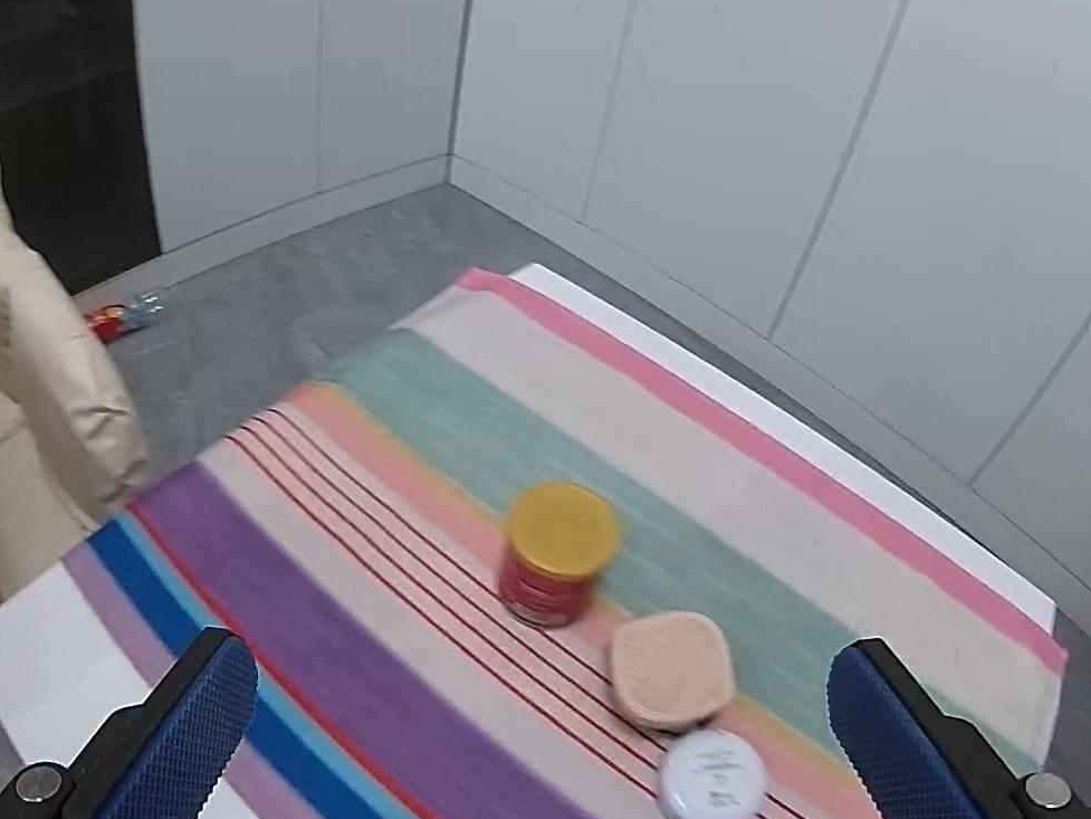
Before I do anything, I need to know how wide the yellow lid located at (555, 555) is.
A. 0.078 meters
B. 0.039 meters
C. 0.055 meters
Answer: C
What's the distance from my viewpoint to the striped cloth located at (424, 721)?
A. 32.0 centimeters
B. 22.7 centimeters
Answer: A
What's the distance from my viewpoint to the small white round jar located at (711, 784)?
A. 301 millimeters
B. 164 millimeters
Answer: A
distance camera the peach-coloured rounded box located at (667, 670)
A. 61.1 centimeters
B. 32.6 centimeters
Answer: B
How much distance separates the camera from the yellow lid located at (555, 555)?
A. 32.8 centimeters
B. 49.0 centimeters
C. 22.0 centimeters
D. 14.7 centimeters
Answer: A
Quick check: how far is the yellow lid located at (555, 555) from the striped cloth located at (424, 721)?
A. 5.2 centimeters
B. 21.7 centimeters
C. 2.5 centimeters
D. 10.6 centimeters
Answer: D
